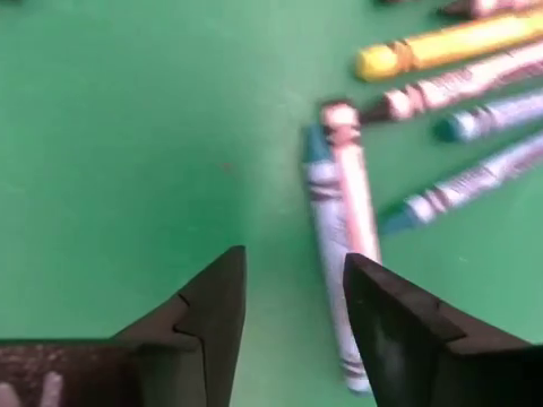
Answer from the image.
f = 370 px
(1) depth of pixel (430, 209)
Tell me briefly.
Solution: About 11.5 cm.
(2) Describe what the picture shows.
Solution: Dark gripper fingers reach over a green surface toward two crayons lying side by side, with several more crayons at the right.
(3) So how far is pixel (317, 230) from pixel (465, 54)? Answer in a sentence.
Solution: I get 7.1 cm.
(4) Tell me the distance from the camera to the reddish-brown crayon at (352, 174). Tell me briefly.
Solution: About 11.0 cm from the camera.
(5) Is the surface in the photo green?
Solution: Yes, the surface is green.
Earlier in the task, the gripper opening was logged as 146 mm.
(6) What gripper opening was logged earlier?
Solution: 146 mm
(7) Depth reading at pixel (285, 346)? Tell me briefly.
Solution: Approximately 11.7 cm.
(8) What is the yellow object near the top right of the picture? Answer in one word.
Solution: Crayon
